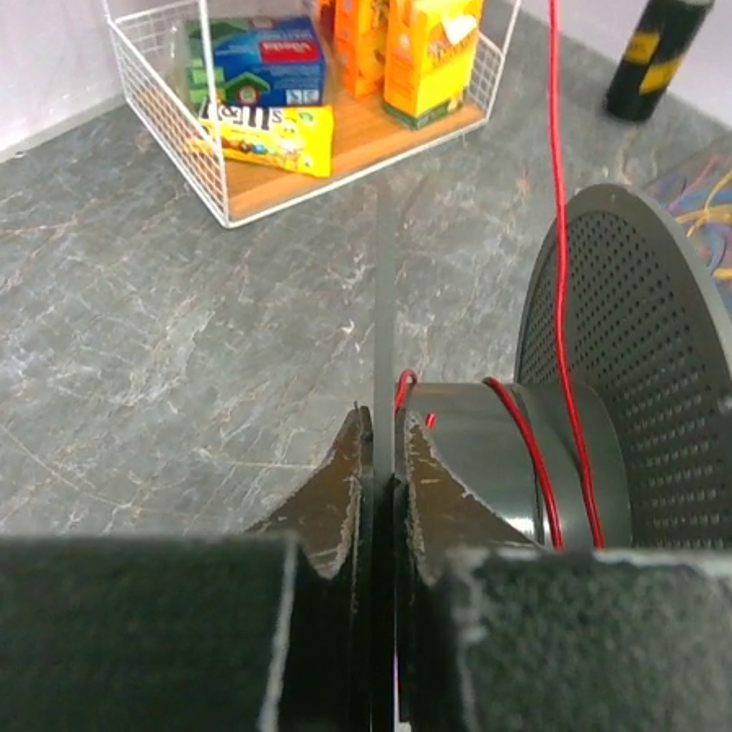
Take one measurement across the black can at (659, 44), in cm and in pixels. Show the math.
Physical size ≈ 5.1 cm
Edges: (635, 32), (681, 55)
Size in pixels = √((681 - 635)² + (55 - 32)²) = 51 px
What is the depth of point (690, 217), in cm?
62.6
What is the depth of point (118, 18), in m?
0.57
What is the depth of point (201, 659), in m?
0.03
